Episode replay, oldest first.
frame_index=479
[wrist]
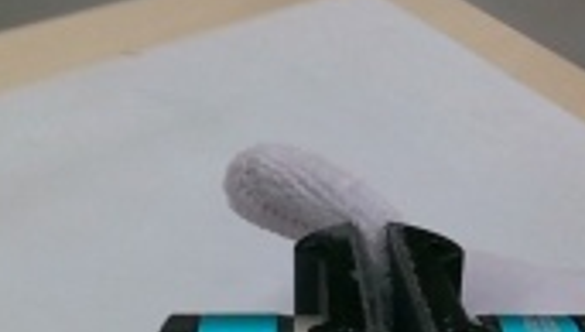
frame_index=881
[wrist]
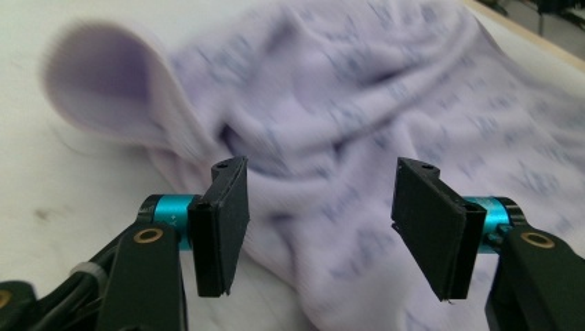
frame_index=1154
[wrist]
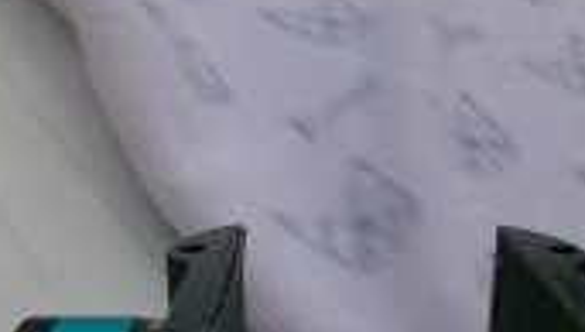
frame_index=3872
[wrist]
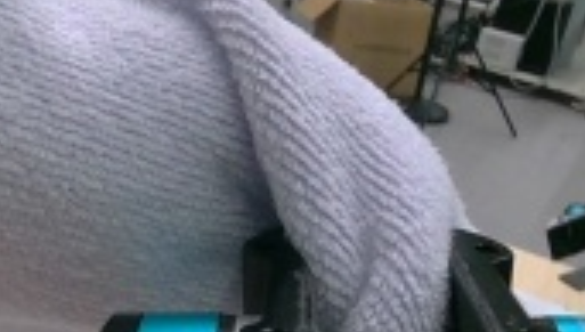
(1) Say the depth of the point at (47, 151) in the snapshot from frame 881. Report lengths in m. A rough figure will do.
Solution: 0.15m
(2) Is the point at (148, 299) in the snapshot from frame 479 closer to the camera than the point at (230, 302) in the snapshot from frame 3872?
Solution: No
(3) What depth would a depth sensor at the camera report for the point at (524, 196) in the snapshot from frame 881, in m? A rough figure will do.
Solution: 0.18m
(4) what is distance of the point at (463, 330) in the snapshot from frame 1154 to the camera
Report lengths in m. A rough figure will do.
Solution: 0.14m
